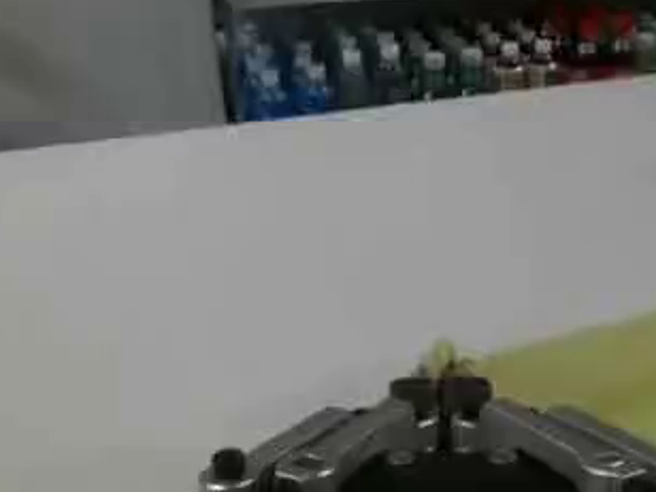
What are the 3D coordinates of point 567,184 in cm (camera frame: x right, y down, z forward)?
(12.7, -3.3, 36.0)

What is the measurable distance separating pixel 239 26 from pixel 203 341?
1178 millimetres

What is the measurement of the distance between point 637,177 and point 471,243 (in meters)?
0.12

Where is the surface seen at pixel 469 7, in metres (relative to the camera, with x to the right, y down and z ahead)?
(0.293, -0.492, 1.406)

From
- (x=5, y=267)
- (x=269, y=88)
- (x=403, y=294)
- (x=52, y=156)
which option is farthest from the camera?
(x=269, y=88)

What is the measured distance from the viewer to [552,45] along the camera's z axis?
1.25m

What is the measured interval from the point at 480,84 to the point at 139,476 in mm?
1138

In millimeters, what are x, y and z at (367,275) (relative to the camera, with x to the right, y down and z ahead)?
(18, 13, 302)

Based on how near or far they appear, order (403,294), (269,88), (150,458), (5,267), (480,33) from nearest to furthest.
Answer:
(150,458) < (403,294) < (5,267) < (269,88) < (480,33)

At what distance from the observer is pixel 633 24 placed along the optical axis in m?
1.30

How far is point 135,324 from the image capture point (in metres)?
0.28

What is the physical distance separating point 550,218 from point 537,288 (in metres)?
0.06

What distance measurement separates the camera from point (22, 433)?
241mm

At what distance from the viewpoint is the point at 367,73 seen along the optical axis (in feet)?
4.01

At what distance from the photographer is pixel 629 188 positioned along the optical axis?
35.2 centimetres

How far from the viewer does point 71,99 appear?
171.4cm

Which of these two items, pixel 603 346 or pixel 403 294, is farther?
pixel 403 294

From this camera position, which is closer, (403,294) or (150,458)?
(150,458)

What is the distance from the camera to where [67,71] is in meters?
1.68

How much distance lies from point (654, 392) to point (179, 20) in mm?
1592

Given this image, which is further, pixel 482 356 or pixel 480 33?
pixel 480 33

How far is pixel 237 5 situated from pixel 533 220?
877mm

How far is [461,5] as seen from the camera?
1.40 metres
